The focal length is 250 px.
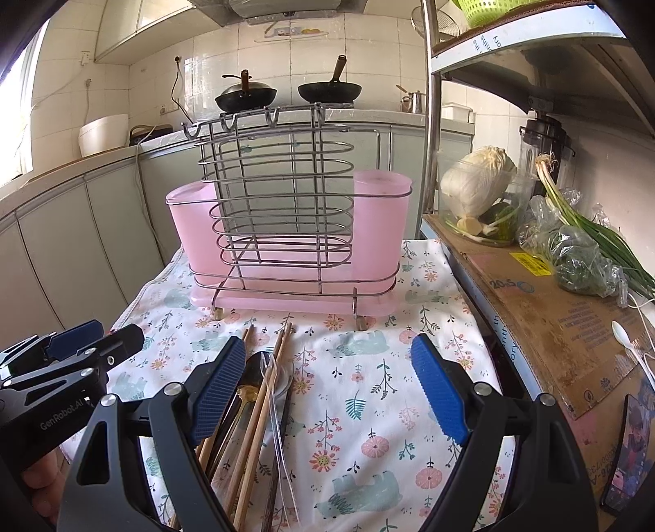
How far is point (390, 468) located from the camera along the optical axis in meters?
0.150

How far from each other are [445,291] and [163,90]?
191.1cm

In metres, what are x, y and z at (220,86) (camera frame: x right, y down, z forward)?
(-0.675, -1.131, 1.129)

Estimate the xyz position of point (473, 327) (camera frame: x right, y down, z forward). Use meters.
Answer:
(0.169, 0.066, 0.257)

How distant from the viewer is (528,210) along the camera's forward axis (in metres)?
0.357

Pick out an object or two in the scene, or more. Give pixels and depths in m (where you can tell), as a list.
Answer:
- clear plastic spoon (275,392)
- cardboard (553,327)
- cloth (369,388): 0.222 m
- upright pink-and-wire utensil holder (290,246)
- dark spoon (253,370): 0.231 m

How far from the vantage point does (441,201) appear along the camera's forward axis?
1.526 feet

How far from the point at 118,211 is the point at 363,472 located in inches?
46.90

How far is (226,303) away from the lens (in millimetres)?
290

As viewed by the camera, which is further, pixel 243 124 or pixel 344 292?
pixel 243 124

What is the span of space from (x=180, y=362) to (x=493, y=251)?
51.6 centimetres

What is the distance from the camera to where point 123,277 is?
2.726ft

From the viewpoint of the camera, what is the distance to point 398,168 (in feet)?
3.067

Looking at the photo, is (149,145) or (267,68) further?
(267,68)

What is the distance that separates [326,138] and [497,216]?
71.1 centimetres

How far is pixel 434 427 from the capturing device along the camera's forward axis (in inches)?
6.98

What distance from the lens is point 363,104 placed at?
123.1 cm

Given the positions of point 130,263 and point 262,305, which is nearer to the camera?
point 262,305
